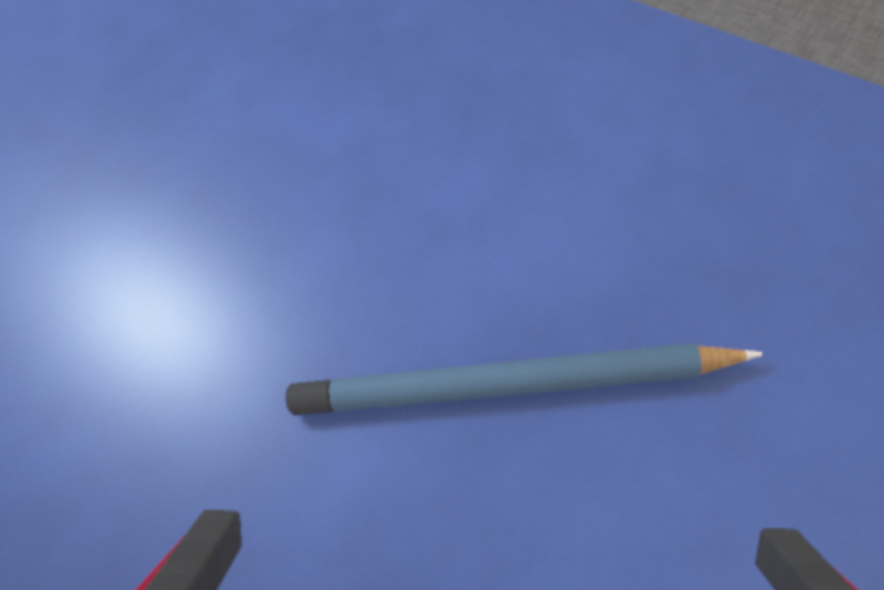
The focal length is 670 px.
The gripper needs to line up with the pen; what side-to-side move does that take? No need to be exact. Reply in plain English.
The side offset from the fingertips to the pen works out to 10 mm to the right.

Compute the distance along the gripper's forward axis from the finger tips to the point at [842, 337]. No need to be exact. Reply in plain English.
In the pointing direction, the distance still to close between the jaws and the point at [842, 337] is 95 mm.

Report fingertip-to-point at [186, 77] range. No need to be exact. Reply in plain English.
The point at [186, 77] is located 258 mm from the end effector's fingertips.

Determine how far the end effector tips are from the point at [491, 71]. No need to be exact. Reply in plain English.
Measured at the fingertips, my distance to the point at [491, 71] is 207 mm.

Could you tell me the side and height adjustment to line the gripper up with the point at [842, 337]? No need to be exact. Reply in plain English.
Lining up the fingers on the point at [842, 337] means moving them 111 mm to the right and 14 mm up.

